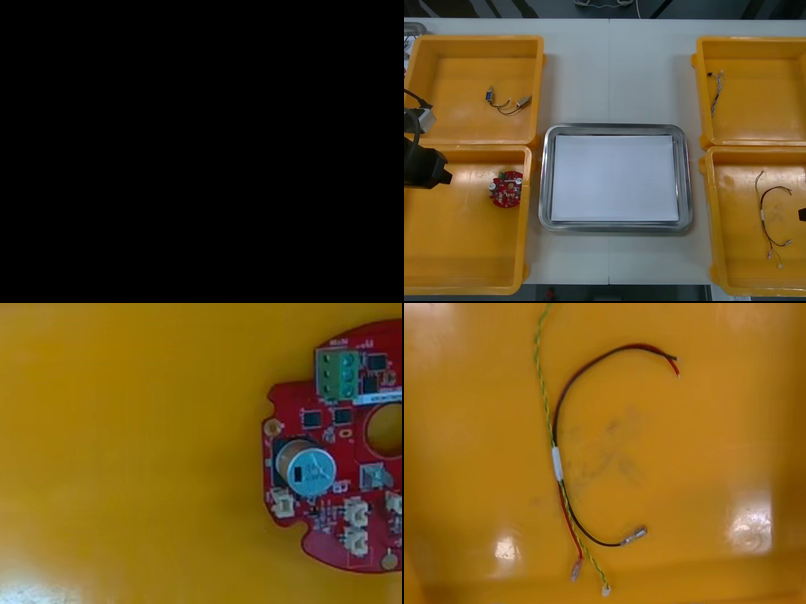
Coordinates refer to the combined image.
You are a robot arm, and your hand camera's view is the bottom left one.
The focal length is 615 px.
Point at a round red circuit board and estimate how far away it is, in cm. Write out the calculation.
Pixel: (390, 445)
Endpoints: (386, 320), (386, 570)
Size in the image = 570 − 320 = 250 px
Real size ≈ 8.9 cm
Distance = focal length × real size ÷ size in the image = 615 × 8.9 ÷ 250 = 21.9 cm
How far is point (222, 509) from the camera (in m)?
0.229
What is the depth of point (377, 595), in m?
0.251
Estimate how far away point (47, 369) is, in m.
0.203
